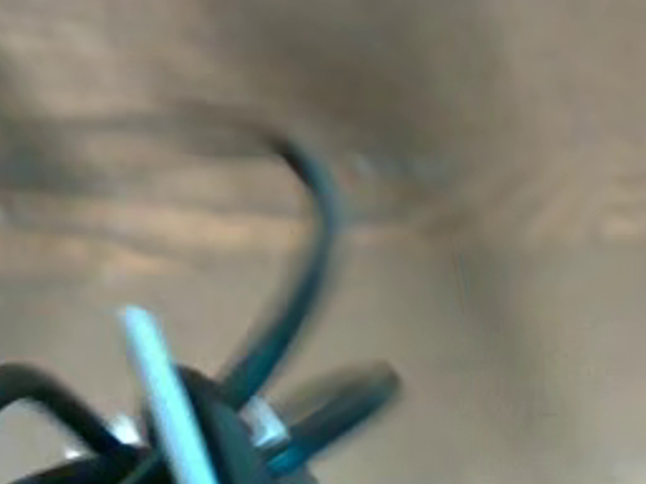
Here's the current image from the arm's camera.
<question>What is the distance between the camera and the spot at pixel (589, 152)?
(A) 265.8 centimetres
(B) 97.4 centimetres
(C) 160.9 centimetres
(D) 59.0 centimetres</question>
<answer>(D) 59.0 centimetres</answer>
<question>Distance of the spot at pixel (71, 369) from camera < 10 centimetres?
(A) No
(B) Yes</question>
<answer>(A) No</answer>
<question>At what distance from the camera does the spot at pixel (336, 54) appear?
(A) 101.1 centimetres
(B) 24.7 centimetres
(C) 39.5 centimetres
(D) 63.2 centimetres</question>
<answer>(C) 39.5 centimetres</answer>
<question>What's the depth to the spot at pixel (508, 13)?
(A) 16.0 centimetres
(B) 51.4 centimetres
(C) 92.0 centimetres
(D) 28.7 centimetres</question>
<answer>(B) 51.4 centimetres</answer>
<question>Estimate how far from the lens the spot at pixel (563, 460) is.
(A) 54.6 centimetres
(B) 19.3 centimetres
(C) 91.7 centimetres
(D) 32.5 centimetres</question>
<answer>(A) 54.6 centimetres</answer>
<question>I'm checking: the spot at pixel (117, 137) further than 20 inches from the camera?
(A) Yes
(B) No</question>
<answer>(B) No</answer>
